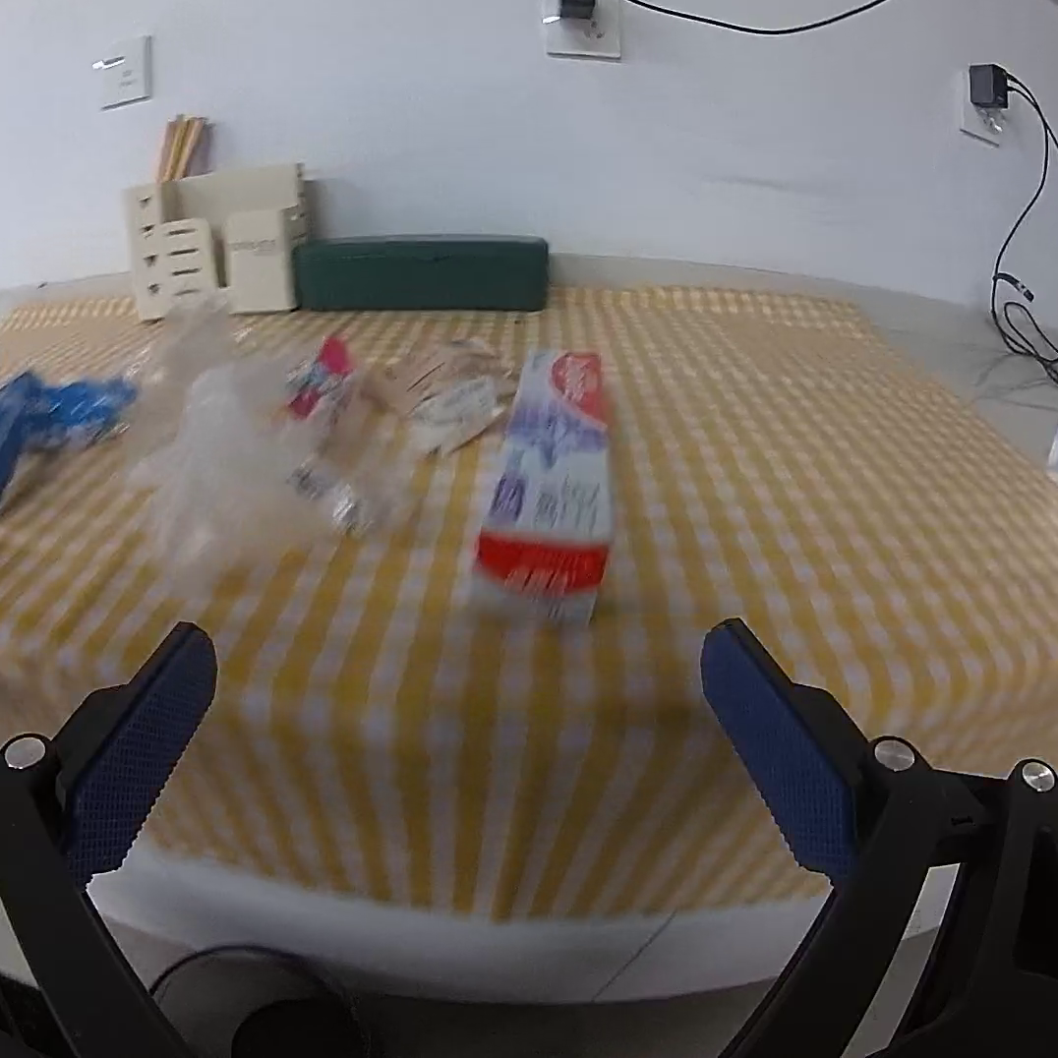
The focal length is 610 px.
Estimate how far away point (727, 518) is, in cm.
27.8
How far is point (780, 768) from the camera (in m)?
0.08
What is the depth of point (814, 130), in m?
0.57
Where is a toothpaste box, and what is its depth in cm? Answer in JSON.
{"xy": [544, 541], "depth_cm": 20.5}
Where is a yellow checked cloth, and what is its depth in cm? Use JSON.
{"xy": [390, 744], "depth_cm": 18.6}
